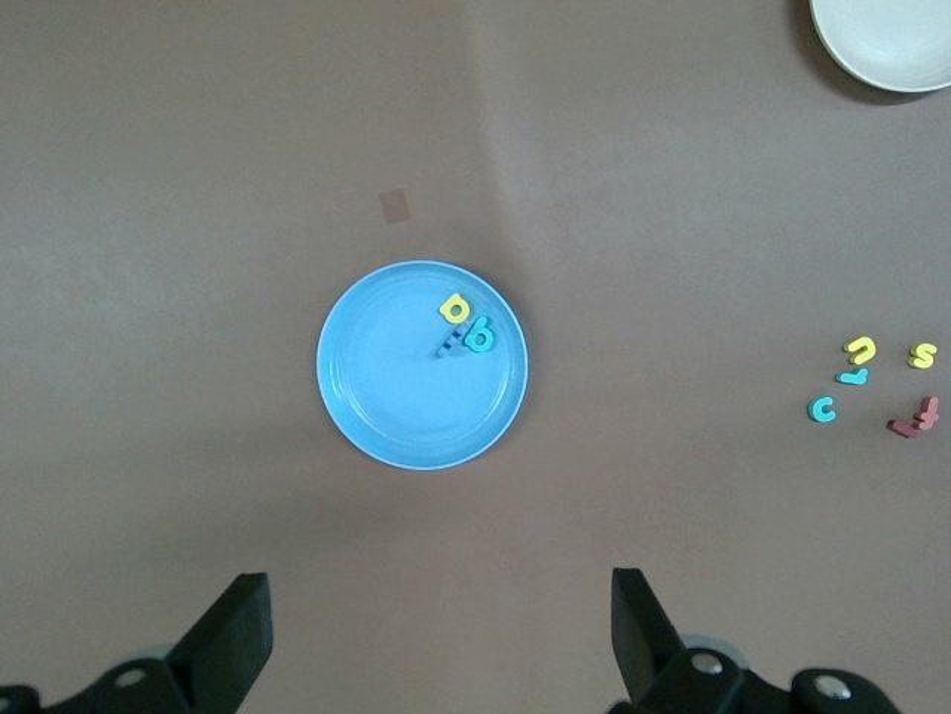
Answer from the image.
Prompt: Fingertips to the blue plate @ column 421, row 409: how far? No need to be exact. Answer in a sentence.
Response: The straight-line distance between the gripper tips and the blue plate @ column 421, row 409 is 16 inches.

